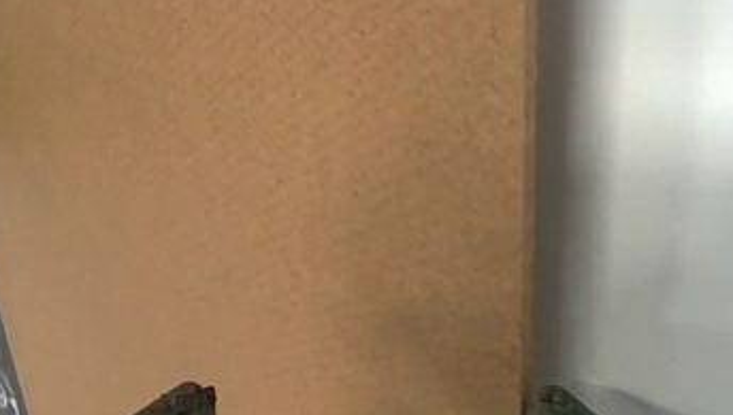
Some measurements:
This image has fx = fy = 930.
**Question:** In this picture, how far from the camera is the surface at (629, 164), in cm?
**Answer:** 13.7cm

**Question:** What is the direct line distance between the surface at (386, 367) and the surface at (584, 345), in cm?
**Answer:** 4.7cm

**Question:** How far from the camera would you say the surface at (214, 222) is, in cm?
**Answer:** 22.5cm

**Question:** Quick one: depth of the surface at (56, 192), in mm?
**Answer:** 303mm

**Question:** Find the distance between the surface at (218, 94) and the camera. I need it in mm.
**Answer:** 205mm

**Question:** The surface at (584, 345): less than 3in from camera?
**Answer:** no

